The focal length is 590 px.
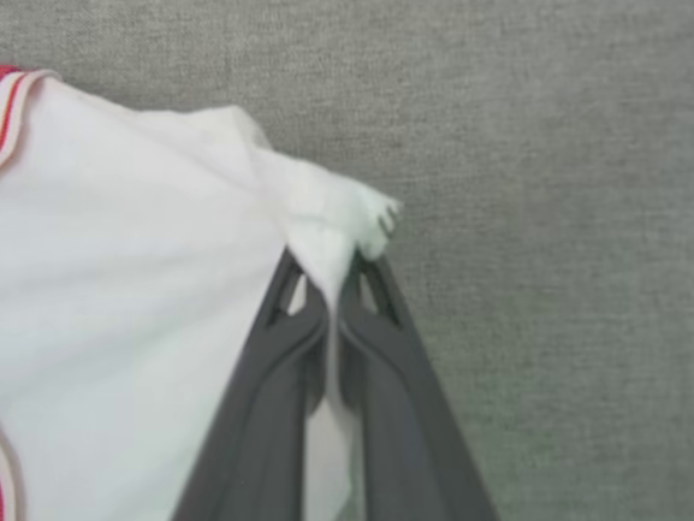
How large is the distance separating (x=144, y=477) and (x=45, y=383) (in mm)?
34

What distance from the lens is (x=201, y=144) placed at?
0.140m

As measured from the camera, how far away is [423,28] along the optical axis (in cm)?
15.5

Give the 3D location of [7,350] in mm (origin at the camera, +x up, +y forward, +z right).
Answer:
(-23, 146, -85)

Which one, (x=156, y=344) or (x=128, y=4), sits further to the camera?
(x=128, y=4)

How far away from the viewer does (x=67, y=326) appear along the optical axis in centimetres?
14.4

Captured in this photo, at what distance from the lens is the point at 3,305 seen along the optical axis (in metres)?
0.145

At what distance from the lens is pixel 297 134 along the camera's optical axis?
155 mm

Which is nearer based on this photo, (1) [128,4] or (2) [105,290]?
(2) [105,290]

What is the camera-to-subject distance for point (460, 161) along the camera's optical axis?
0.152 m

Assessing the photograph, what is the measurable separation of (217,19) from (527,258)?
107mm

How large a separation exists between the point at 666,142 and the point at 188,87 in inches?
5.01

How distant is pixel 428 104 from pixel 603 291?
0.211 feet

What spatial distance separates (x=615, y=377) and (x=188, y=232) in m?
0.108

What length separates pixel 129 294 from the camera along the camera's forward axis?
14.2cm

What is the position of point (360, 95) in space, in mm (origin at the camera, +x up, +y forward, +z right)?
(44, 155, 4)

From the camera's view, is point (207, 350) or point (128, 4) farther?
point (128, 4)

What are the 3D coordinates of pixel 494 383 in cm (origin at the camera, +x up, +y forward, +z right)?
(-3.0, 14.9, 3.6)

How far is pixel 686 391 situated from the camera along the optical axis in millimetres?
145

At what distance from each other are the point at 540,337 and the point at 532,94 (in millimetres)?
62

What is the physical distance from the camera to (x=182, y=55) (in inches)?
6.29
